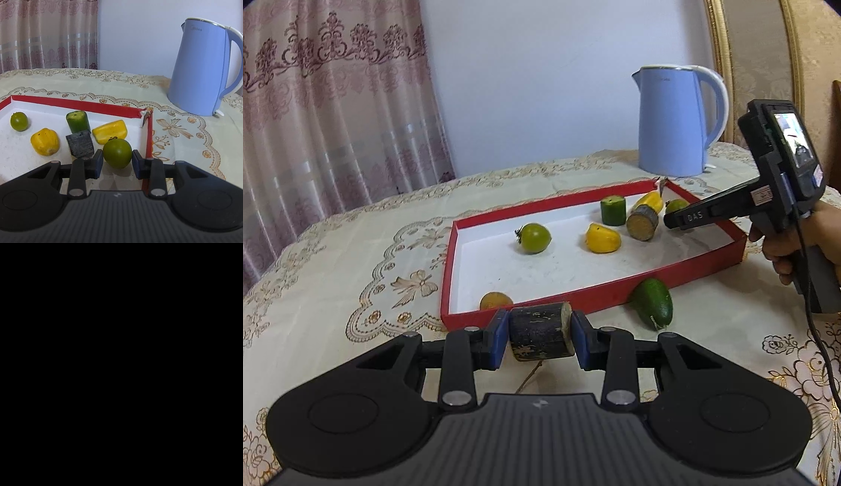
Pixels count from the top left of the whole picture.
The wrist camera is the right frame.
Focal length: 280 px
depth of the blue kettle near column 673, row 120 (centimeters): 46
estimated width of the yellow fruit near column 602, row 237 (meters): 0.04
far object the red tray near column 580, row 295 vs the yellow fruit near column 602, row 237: yellow fruit
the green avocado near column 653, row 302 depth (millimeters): 207
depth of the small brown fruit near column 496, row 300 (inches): 9
